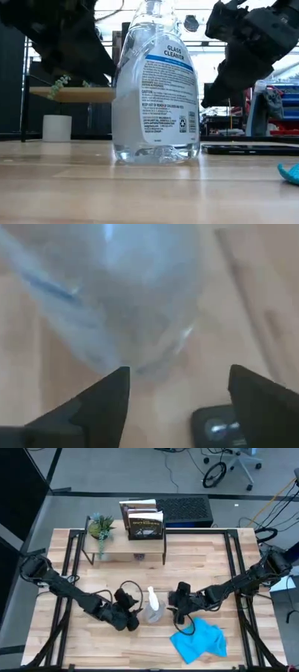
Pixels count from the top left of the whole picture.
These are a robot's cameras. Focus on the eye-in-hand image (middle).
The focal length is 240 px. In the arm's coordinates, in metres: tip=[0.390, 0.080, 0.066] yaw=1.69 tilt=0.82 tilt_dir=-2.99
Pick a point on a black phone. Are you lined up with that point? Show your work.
Black phone: pixel (222, 432)
Where the gripper would land if lowered straight down: (172, 403)
Offset right in the image ≈ 0.032 m
Offset up in the image ≈ -0.020 m
Image right, in the arm's axes = (cos(yaw), sin(yaw)) = (cos(1.69), sin(1.69)) = (-0.119, 0.993)
Image up, in the arm's axes = (-sin(yaw), cos(yaw)) = (-0.993, -0.119)
Move = offset right × image right + offset up × image up = 0.032 × (-0.119, 0.993) + (-0.020) × (-0.993, -0.119) = (0.016, 0.034) m
New position = tip + move = (0.390, 0.080) + (0.016, 0.034) = (0.406, 0.114) m
Distance to move = √(0.016² + 0.034²) = 0.038 m
Lined up (within 0.02 m)? 0.038 ≥ 0.02, so no
